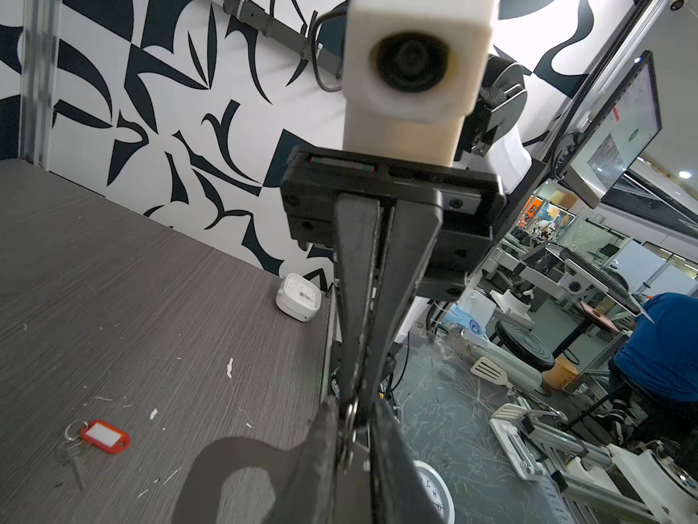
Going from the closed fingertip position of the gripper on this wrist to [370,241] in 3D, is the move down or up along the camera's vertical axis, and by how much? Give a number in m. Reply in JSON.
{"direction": "up", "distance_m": 0.055}

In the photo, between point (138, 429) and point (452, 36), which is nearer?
point (452, 36)

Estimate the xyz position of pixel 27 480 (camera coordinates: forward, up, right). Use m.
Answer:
(0.275, -0.183, -0.289)

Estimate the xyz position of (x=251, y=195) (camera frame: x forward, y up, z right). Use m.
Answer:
(0.703, 0.151, -0.234)

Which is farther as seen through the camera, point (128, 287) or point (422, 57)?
point (128, 287)

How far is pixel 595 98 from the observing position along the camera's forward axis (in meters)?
0.581

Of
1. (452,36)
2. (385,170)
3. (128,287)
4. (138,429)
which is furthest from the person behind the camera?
(128,287)

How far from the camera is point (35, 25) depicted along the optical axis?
1.790 feet

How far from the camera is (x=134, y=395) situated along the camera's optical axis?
1.203ft

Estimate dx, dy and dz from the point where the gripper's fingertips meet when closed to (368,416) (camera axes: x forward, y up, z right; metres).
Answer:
(0.002, 0.000, 0.006)

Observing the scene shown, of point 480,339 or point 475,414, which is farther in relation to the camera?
point 480,339

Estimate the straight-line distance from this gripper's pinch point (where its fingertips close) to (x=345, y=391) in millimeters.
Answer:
8

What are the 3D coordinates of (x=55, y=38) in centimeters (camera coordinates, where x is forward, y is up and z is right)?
(57.0, 41.4, -58.2)

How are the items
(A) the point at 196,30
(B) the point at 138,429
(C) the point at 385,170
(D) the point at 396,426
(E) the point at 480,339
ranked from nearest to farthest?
(D) the point at 396,426 → (C) the point at 385,170 → (B) the point at 138,429 → (A) the point at 196,30 → (E) the point at 480,339

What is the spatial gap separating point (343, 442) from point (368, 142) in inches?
4.12

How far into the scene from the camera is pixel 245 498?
33.8cm

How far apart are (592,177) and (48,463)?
94.0cm

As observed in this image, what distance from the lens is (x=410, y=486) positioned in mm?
64

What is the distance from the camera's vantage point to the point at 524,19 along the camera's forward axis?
556 millimetres

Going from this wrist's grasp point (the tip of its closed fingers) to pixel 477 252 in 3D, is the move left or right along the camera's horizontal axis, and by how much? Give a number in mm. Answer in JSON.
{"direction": "right", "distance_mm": 63}

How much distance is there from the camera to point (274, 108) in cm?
62.5

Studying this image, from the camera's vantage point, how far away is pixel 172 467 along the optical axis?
33.0cm

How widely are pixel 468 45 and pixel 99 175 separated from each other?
2.904 ft

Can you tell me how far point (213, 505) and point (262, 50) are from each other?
693 millimetres

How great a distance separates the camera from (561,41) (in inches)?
22.44

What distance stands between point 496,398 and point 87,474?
75.9cm

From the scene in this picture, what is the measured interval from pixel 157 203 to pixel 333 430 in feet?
2.638
